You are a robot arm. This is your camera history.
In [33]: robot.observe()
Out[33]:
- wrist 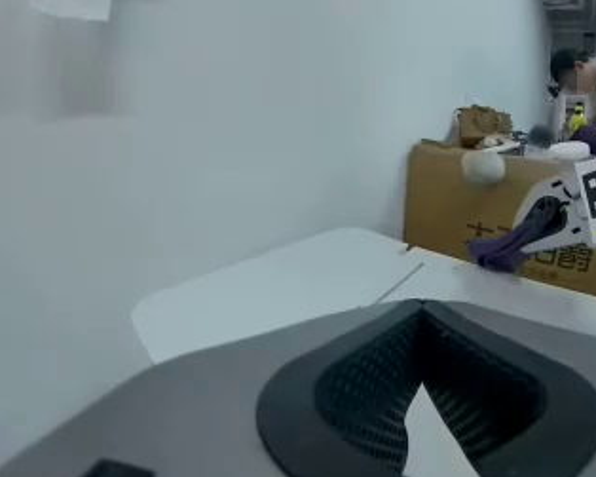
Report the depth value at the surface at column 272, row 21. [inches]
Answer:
18.8
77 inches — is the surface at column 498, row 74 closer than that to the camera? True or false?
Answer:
True.
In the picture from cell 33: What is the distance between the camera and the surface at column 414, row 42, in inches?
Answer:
28.2
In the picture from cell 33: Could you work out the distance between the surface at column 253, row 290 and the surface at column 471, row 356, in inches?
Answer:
12.6
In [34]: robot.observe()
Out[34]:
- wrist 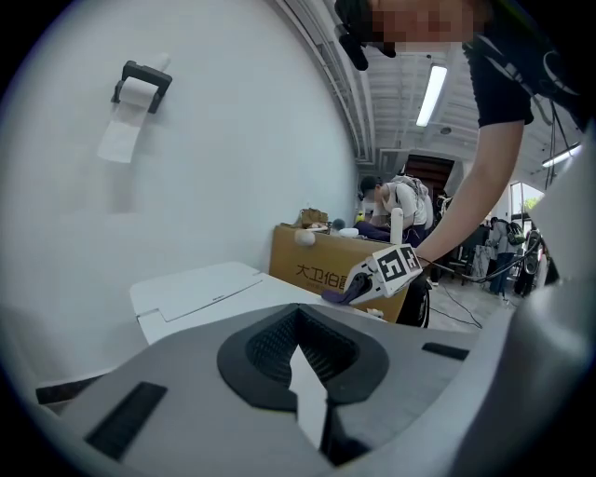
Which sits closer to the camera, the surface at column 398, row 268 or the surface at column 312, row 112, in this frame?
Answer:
surface at column 398, row 268
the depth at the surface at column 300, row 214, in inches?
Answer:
48.3
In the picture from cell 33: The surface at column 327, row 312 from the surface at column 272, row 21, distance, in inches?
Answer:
20.3
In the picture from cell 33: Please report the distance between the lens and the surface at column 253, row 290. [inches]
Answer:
14.9
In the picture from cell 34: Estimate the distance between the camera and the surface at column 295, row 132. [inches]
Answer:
39.2
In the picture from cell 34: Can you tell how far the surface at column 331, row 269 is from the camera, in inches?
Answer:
28.4
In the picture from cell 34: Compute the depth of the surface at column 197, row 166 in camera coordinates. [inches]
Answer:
18.0
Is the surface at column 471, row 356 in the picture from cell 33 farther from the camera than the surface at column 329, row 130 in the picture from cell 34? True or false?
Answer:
False.
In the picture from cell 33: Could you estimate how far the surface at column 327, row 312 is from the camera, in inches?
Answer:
13.1
